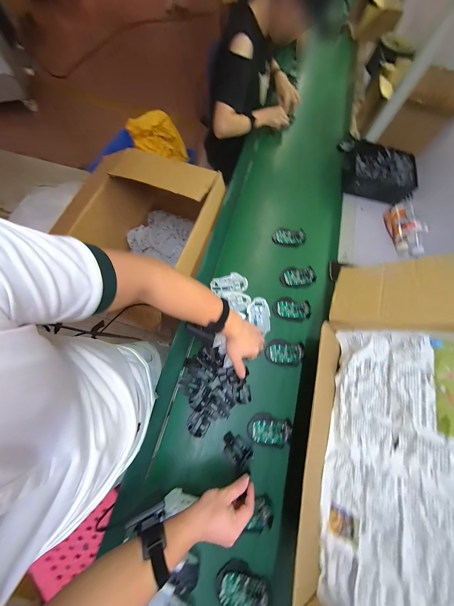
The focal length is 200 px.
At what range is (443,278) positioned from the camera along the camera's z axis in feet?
1.213

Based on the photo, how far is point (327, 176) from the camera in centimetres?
84.8

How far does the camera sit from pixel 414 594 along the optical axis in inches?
11.62

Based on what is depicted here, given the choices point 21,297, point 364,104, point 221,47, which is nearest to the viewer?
point 21,297

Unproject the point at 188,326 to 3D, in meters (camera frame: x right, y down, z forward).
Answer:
(-0.083, 0.050, 0.420)

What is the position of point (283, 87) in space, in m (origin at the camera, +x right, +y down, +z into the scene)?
(0.235, -0.899, 0.823)

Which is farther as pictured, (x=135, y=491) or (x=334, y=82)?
(x=334, y=82)

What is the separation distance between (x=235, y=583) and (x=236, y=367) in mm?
429

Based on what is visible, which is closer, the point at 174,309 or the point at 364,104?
the point at 174,309

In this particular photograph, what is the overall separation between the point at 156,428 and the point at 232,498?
9.27 inches

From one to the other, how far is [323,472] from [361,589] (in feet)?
0.482

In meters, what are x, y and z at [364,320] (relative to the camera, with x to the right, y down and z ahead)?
(0.295, 0.038, 0.423)

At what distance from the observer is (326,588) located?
0.347 meters

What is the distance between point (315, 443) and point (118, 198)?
3.109ft

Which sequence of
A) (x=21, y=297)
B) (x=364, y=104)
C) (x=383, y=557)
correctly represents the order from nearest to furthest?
(x=21, y=297) → (x=383, y=557) → (x=364, y=104)

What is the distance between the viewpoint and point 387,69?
0.771 m

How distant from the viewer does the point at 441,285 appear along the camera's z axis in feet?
1.202

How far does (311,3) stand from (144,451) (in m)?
1.446

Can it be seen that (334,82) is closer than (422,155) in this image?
No

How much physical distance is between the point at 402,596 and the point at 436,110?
4.206 feet

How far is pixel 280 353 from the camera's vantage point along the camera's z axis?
570mm

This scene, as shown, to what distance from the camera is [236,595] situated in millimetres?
401

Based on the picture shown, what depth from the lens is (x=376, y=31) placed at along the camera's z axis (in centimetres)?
101.3
